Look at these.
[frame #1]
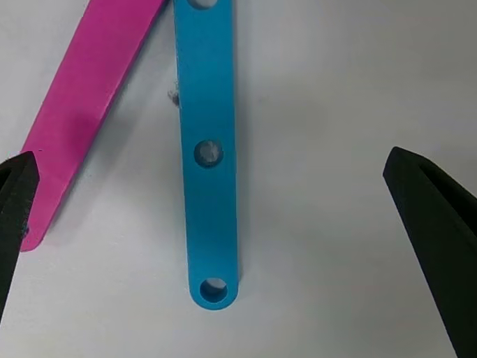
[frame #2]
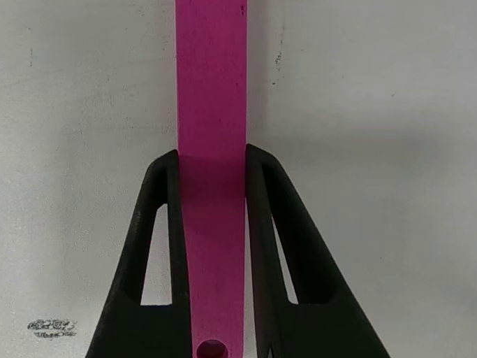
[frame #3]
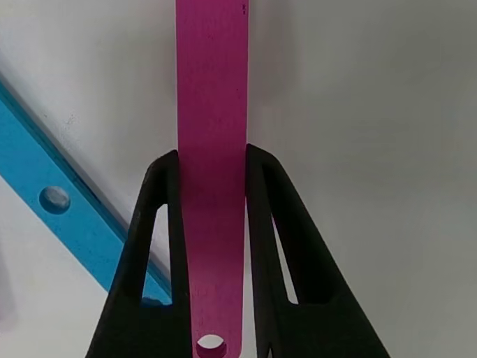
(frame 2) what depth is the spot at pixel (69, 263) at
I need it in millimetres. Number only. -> 127
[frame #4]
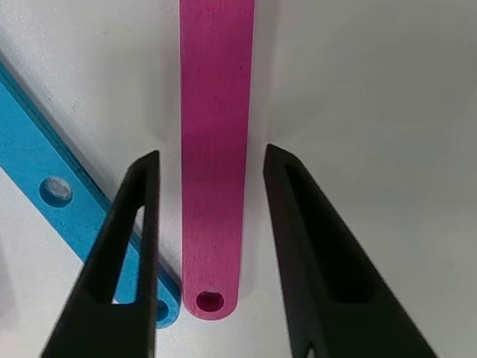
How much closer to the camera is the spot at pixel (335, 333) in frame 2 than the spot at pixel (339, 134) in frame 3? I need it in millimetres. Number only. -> 36
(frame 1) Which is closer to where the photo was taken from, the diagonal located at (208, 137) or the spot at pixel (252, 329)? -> diagonal located at (208, 137)
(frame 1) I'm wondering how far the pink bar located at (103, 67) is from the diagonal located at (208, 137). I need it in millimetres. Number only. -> 40
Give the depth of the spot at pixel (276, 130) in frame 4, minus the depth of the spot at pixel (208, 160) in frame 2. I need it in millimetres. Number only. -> -22
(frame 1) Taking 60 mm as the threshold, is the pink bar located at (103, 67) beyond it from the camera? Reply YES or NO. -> YES
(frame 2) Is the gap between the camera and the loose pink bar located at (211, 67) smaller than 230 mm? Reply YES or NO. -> YES
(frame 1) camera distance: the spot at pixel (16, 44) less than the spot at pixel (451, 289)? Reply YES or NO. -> NO
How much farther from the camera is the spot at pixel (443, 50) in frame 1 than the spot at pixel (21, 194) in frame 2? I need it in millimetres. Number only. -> 33
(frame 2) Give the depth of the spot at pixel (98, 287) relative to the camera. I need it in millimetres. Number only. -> 129
